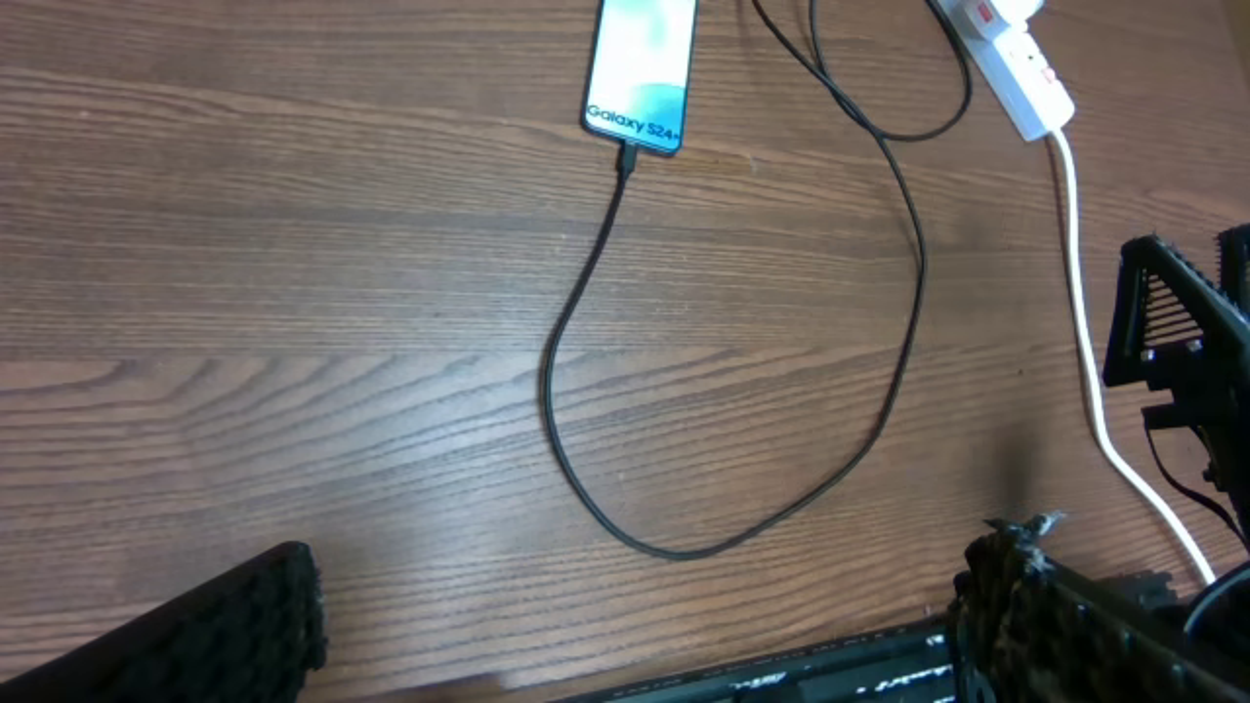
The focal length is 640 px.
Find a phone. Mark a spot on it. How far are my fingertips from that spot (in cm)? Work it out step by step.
Where the fingertips would meet: pixel (619, 577), depth ≈ 9.5 cm
Phone: pixel (645, 38), depth ≈ 47.3 cm
Ahead = object depth − fingertip depth = 47.3 − 9.5 = 37.8 cm
Right of the fingertips ≈ 1.5 cm
Down from the fingertips ≈ -27.0 cm
Distance = √(ahead² + right² + down²) = √(37.8² + 1.5² + (-27.0)²) = 46.5 cm
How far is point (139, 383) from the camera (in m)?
0.326
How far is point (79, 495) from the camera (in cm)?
30.8
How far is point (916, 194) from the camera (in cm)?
54.7
